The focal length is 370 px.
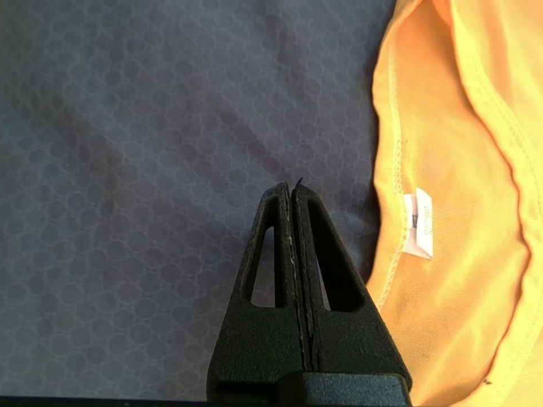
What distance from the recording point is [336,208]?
153mm

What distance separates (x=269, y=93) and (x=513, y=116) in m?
0.10

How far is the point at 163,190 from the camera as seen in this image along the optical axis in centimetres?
13.5

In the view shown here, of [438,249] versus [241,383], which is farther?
[438,249]

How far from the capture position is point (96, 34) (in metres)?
0.14

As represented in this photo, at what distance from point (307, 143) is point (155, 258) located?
0.247 ft

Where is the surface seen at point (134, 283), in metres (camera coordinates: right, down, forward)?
(-0.049, 0.029, 0.130)

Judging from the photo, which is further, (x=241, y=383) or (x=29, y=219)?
(x=29, y=219)

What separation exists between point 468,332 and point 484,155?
2.84 inches

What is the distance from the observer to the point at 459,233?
15.0 cm

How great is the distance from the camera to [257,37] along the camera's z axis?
0.509ft

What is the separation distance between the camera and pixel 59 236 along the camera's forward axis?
0.423 ft

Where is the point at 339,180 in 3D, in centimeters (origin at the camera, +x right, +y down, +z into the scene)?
(2.8, -1.0, 15.6)

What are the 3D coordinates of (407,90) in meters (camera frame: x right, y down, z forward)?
(0.059, -0.049, 0.162)

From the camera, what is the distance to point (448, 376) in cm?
14.0

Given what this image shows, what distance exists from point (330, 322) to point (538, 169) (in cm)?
13.4

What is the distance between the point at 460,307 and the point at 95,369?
0.14m

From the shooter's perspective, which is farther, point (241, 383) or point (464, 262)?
point (464, 262)

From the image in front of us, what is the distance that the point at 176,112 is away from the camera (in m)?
0.14

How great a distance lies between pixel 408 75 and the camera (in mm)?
163

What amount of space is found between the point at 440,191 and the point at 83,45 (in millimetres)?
153
